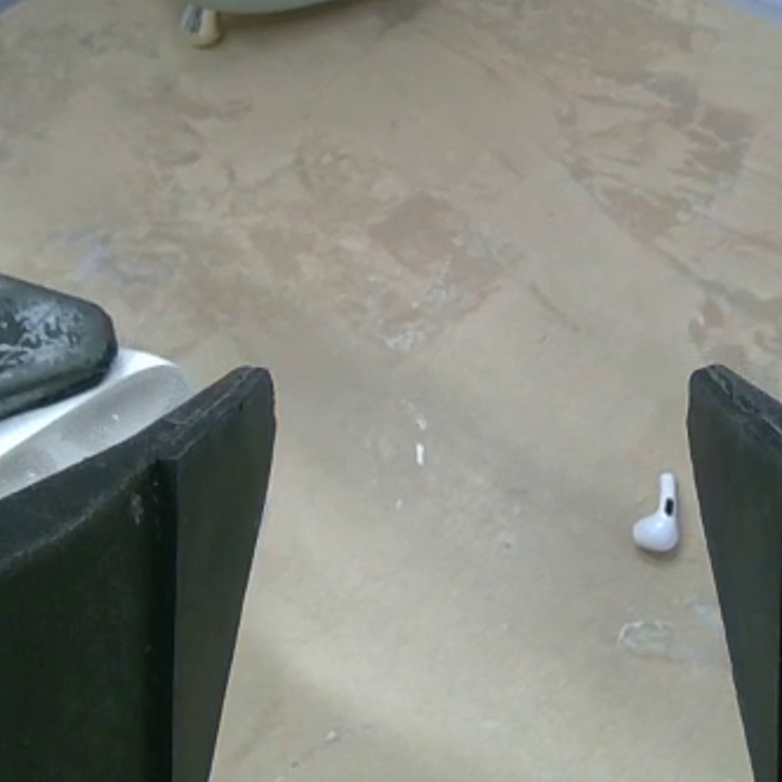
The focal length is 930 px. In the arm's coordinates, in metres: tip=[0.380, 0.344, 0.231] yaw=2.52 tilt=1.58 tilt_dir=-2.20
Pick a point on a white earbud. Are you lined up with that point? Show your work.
White earbud: at (655, 533)
Spot straight below the gripper: (531, 731)
Gap right in the image ≈ 0.048 m
Gap up in the image ≈ 0.067 m
Image right, in the arm's axes = (cos(yaw), sin(yaw)) = (cos(2.52), sin(2.52)) = (-0.813, 0.582)
Image up, in the arm's axes = (-sin(yaw), cos(yaw)) = (-0.582, -0.813)
Move = gap right × image right + gap up × image up = 0.048 × (-0.813, 0.582) + 0.067 × (-0.582, -0.813) = (-0.078, -0.027) m
New position = tip + move = (0.380, 0.344) + (-0.078, -0.027) = (0.302, 0.317) m
Length of the move = √((-0.078)² + (-0.027)²) = 0.083 m
Lined up (within 0.02 m)? 0.083 ≥ 0.02, so no
